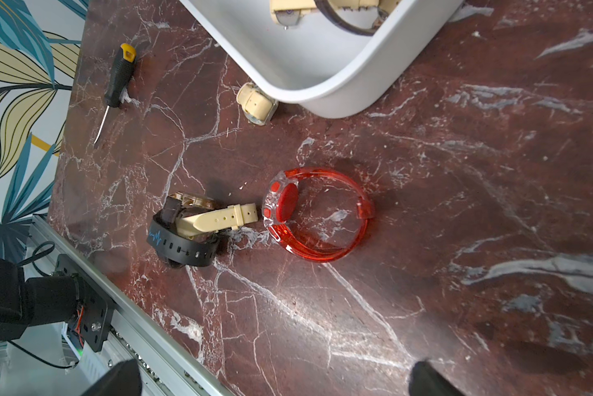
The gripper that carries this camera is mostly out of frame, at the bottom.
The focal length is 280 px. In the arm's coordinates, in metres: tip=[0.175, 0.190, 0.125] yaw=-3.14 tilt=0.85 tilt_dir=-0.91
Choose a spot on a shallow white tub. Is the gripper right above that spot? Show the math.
Shallow white tub: at (343, 70)
Spot straight below the gripper: (368, 322)
Error right in the picture ≈ 0.014 m (as if seen from straight overhead; perspective puts the point's pixel left of the landing spot)
Error up in the picture ≈ 0.129 m
Picture right, in the arm's axes = (cos(yaw), sin(yaw)) = (cos(-3.14), sin(-3.14)) = (-1.000, -0.002)
Picture up, in the arm's axes = (-sin(yaw), cos(yaw)) = (0.002, -1.000)
Move = error right × picture right + error up × picture up = 0.014 × (-1.000, -0.002) + 0.129 × (0.002, -1.000) = (-0.014, -0.129) m
Goal = tip + move = (0.175, 0.190) + (-0.014, -0.129) = (0.161, 0.061) m
Length of the move = √((-0.014)² + (-0.129)²) = 0.130 m
Lined up (within 0.02 m)? 0.130 ≥ 0.02, so no
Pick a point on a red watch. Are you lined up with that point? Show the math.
Red watch: at (280, 200)
Spot straight below the gripper: (368, 322)
Error right in the picture ≈ -0.049 m
Error up in the picture ≈ 0.079 m
Picture right, in the arm's axes = (cos(yaw), sin(yaw)) = (cos(-3.14), sin(-3.14)) = (-1.000, -0.002)
Picture up, in the arm's axes = (-sin(yaw), cos(yaw)) = (0.002, -1.000)
Move = error right × picture right + error up × picture up = -0.049 × (-1.000, -0.002) + 0.079 × (0.002, -1.000) = (0.049, -0.079) m
Goal = tip + move = (0.175, 0.190) + (0.049, -0.079) = (0.224, 0.111) m
Length of the move = √(0.049² + (-0.079)²) = 0.093 m
Lined up (within 0.02 m)? 0.093 ≥ 0.02, so no
